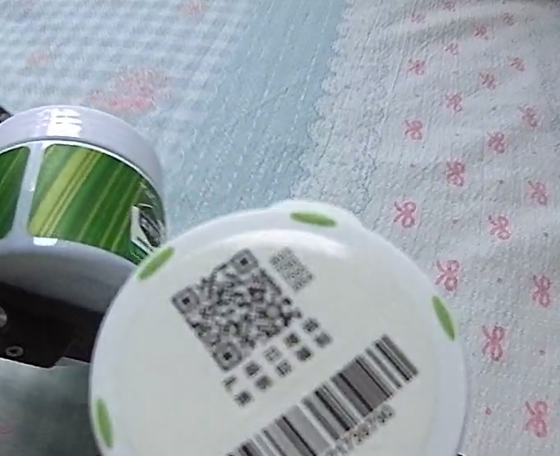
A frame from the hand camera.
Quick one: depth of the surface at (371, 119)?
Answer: 27.7 centimeters
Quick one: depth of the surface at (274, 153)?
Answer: 26.2 centimeters
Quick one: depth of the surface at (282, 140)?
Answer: 26.7 centimeters
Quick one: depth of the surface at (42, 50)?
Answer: 32.8 centimeters
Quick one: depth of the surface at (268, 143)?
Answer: 26.6 centimeters
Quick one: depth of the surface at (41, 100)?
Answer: 29.4 centimeters
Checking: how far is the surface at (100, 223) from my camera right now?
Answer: 12.2 centimeters
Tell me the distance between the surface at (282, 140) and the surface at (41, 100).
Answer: 16.2 centimeters
